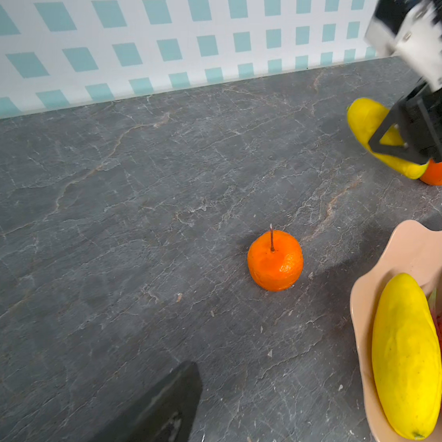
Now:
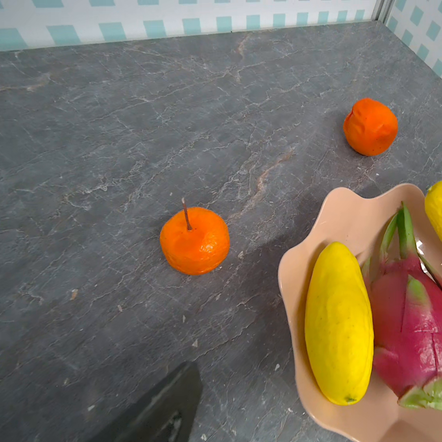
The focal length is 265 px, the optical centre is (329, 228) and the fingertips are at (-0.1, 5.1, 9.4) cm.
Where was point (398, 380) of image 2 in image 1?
out of view
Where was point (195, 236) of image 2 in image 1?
[276, 257]
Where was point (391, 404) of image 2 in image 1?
out of view
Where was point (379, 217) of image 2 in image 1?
out of view
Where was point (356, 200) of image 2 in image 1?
[424, 233]
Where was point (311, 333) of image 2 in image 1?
[379, 362]
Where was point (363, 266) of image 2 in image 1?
[429, 299]
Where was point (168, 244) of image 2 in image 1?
[254, 262]
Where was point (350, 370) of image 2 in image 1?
[419, 406]
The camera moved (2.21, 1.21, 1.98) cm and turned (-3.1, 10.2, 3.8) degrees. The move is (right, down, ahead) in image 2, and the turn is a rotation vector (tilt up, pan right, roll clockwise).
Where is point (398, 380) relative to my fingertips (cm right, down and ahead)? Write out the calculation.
Same point in image 1: out of view, so can't triangulate
Estimated depth ≈ 20.5 cm
Right of the camera ≈ 5.3 cm
Down from the camera ≈ 11.0 cm
Offset = (right, down, depth) − fingertips = (5.3, 11.0, 20.5) − (-0.1, 5.1, 9.4) = (5.4, 5.9, 11.1) cm
Between the fingers? no
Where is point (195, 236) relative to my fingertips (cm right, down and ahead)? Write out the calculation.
Same point in image 1: (276, 257)
Lens distortion: small
With the camera's turn undone = (276, 257) rotated by (3.1, -10.2, -3.8) degrees = (227, 249)
Disparity in x = 227 − 195 = 32 px
Pixels from centre = 227 − 329 = -102 px
Depth = (focal length × move right − pixels from centre × move ahead) ÷ disparity = (265 × 2.21 − (-102) × 1.98) ÷ 32 = (585.65 − (-201.96)) ÷ 32 = 787.61 ÷ 32 = 24.6 cm
Right of the camera = (x − centre x) × depth ÷ focal length = (195 − 329) × 24.6 ÷ 265 = -12.4 cm
Down from the camera = (y − centre y) × depth ÷ focal length = (236 − 228) × 24.6 ÷ 265 = 0.7 cm
Offset = (right, down, depth) − fingertips = (-12.4, 0.7, 24.6) − (-0.1, 5.1, 9.4) = (-12.3, -4.4, 15.2) cm
Between the fingers? no
